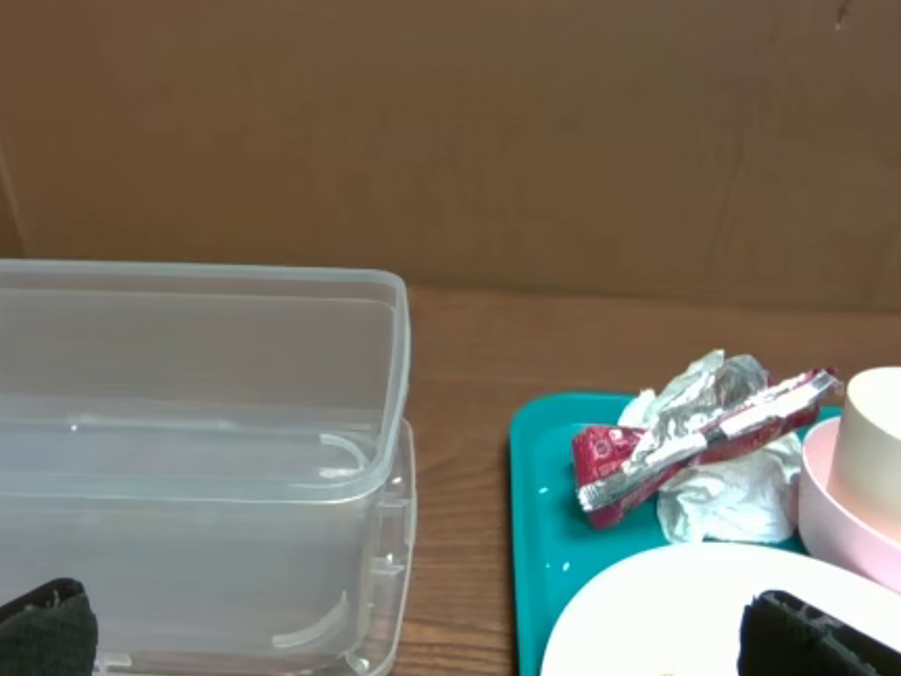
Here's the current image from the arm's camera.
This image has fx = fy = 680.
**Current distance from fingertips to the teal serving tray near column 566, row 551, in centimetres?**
~25.1 cm

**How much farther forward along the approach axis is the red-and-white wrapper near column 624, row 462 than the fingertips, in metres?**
~0.208 m

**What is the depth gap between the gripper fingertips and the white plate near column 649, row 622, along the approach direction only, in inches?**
~5.5 in

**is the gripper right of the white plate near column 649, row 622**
Nope

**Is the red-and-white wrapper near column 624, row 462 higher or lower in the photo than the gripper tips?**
Higher

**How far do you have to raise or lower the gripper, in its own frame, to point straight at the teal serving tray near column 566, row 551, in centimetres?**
Down: 15.0 cm

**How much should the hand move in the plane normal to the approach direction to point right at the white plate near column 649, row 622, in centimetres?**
Right: 9.6 cm; down: 14.5 cm

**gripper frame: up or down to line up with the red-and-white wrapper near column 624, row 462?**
Down

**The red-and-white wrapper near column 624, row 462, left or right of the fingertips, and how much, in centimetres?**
Right: 9.8 cm

